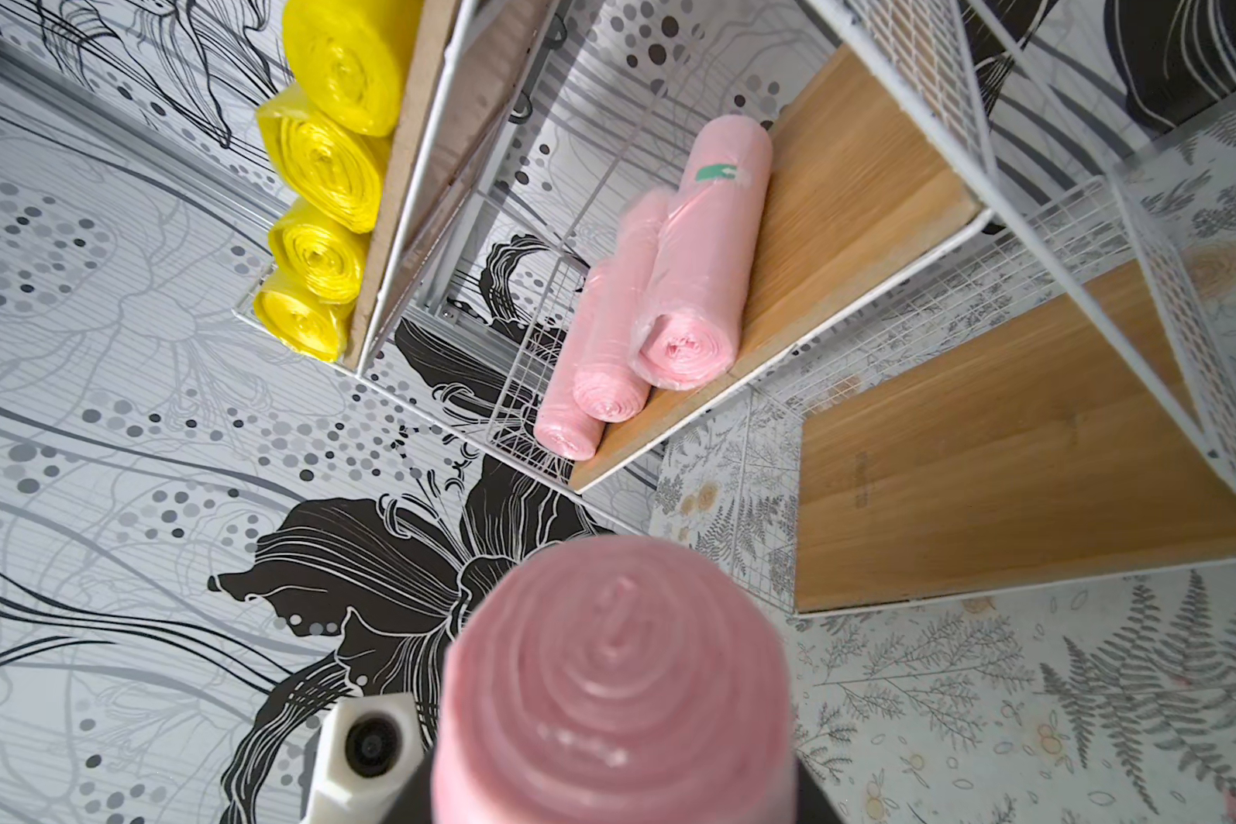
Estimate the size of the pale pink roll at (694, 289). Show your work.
Real span: about 15.2 cm
Edges: (676, 388), (728, 115)
Span in pixels = sqrt((728 - 676)^2 + (388 - 115)^2) = 278 px
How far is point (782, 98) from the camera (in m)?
0.45
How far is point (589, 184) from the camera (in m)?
0.57
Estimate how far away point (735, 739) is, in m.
0.07
